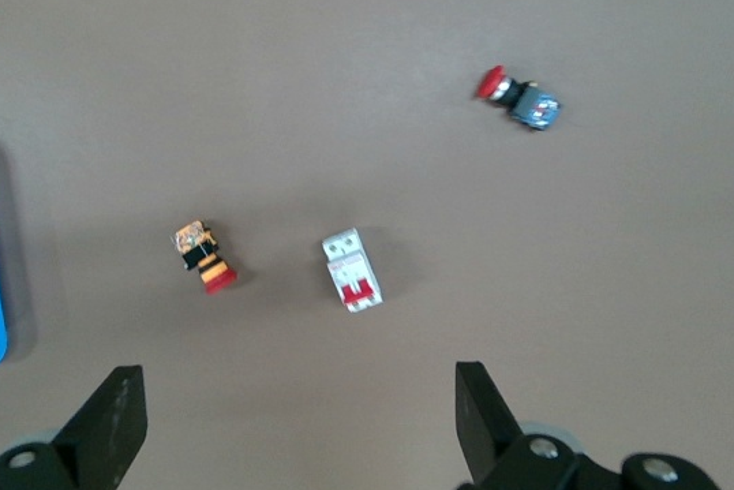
Aligning the TCP with the white breaker requires a shift to the right.
Along the gripper's pointing direction, the white breaker lies ahead of the fingertips by 0.348 metres.
